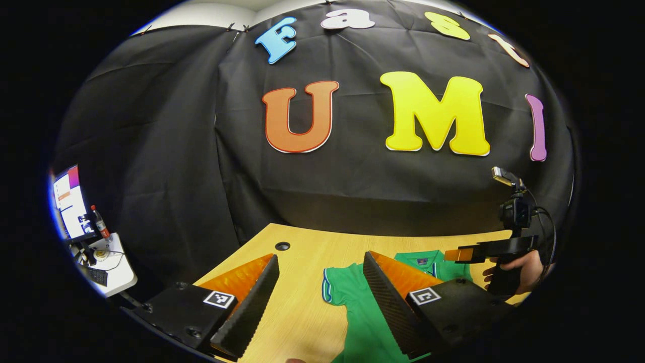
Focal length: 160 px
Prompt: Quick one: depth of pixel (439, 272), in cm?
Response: 27.3 centimeters.

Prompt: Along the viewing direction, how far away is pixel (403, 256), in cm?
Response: 38.5 centimeters.

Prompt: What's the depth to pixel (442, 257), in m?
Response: 0.329 meters.

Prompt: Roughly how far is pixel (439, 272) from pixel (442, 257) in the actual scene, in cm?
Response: 7.8 centimeters.

